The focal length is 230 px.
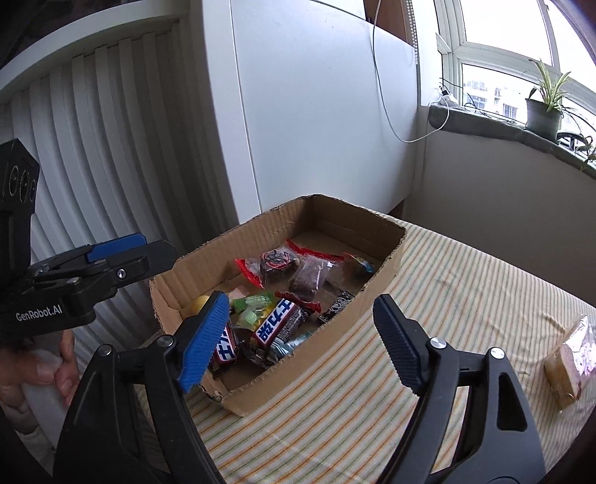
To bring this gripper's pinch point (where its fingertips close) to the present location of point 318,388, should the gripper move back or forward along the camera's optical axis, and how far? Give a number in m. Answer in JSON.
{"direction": "forward", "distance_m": 0.038}

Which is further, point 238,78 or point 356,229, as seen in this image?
point 356,229

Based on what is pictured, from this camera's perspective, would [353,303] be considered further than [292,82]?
No

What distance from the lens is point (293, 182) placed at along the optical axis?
33.7 cm

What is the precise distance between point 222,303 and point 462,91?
1517mm

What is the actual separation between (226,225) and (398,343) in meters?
0.296

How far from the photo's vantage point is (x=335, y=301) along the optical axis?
0.236 m

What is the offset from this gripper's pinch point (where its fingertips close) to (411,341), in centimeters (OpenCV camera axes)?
(4.0, 0.3, -5.8)

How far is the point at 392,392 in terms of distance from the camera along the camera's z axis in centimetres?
15.3

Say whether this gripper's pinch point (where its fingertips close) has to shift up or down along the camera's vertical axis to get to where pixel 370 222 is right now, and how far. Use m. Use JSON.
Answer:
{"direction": "up", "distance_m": 0.053}

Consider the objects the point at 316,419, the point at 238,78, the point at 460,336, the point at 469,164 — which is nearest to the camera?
the point at 316,419

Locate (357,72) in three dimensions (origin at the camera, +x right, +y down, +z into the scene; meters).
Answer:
(0.110, -0.307, 0.342)

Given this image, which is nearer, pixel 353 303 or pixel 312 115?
pixel 353 303

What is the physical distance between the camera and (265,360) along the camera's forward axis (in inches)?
7.12

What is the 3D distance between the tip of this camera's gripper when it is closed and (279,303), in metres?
0.101

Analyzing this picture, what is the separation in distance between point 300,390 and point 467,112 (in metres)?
0.769

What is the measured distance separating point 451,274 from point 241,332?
26.9 centimetres

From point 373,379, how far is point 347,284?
0.117 meters

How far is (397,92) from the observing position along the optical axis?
463 millimetres

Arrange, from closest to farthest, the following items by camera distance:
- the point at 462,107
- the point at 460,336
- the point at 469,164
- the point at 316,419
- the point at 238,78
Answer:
the point at 316,419 < the point at 460,336 < the point at 238,78 < the point at 469,164 < the point at 462,107

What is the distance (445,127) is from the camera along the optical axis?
1.787 feet

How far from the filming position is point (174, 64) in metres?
0.230

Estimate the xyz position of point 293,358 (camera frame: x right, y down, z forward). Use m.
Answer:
(-0.004, 0.085, 0.143)

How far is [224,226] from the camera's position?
0.342 meters

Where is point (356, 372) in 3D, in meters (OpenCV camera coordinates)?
(0.052, 0.124, 0.176)

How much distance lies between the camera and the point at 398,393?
0.150m

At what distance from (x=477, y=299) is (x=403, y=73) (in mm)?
574
